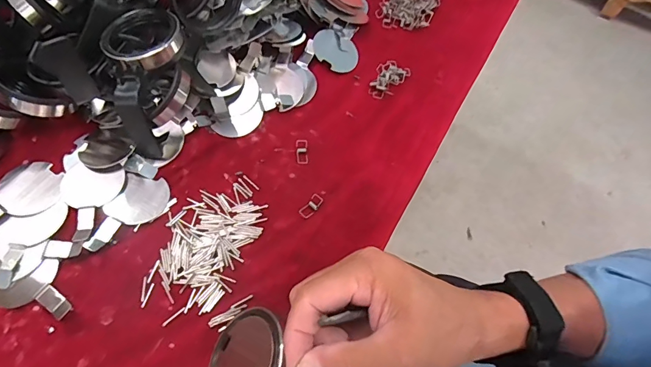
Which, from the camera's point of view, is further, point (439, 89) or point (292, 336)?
point (439, 89)

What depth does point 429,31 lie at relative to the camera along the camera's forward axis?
49.9 cm

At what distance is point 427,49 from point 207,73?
0.830ft

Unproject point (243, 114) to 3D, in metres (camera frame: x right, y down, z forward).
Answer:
(-0.084, -0.071, 0.411)

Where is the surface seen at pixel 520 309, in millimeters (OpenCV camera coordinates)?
(123, 80, 269)

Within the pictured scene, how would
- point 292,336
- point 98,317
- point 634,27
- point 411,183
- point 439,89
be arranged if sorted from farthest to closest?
point 634,27
point 439,89
point 411,183
point 98,317
point 292,336

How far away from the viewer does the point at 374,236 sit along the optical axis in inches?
14.20

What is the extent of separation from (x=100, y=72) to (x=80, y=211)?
0.130 m

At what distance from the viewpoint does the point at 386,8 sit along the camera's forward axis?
50.7 cm

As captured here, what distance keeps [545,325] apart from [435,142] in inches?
8.26

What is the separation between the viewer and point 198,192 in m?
0.366

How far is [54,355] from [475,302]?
30.1 cm

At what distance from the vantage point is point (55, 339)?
294mm

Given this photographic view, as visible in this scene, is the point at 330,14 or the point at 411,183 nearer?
the point at 411,183

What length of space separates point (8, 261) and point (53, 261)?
0.121 ft

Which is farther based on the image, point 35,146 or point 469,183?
point 469,183

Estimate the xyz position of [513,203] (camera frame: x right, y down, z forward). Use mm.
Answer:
(559, 60, 1262)

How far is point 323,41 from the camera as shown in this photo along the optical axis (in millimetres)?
455

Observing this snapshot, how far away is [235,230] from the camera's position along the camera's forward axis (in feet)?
1.157

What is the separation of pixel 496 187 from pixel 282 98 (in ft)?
3.440

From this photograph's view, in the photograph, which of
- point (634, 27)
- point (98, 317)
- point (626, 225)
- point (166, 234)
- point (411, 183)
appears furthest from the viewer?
point (634, 27)

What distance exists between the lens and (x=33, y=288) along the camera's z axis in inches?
12.04

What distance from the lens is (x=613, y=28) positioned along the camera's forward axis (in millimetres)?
1720
